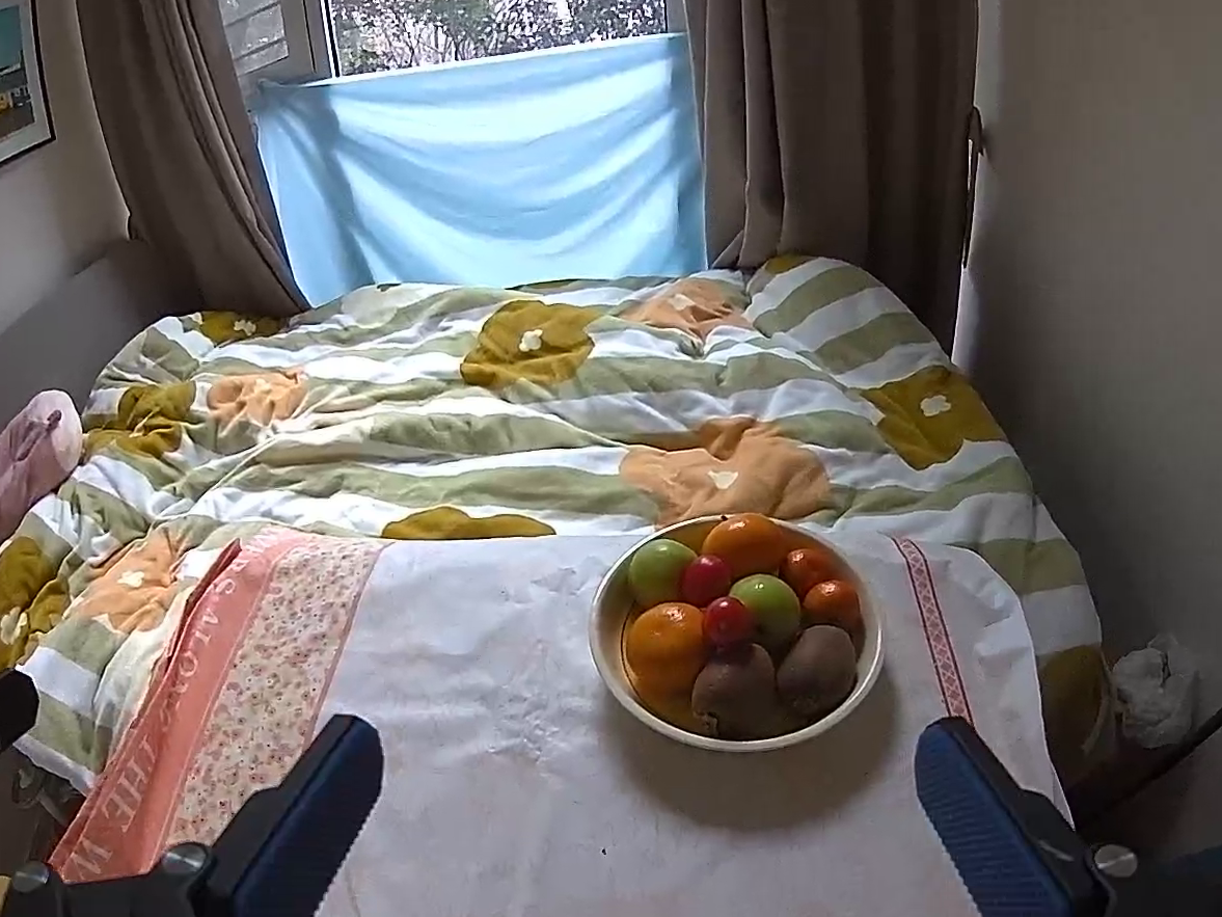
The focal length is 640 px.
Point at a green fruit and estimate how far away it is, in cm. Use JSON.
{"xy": [772, 603], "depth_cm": 40.1}
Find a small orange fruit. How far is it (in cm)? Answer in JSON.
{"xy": [749, 542], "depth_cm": 43.8}
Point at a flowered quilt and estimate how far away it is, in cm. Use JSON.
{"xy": [789, 393], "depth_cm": 92.8}
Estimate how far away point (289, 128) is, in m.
1.218
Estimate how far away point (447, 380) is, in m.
1.071
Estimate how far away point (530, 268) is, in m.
1.532
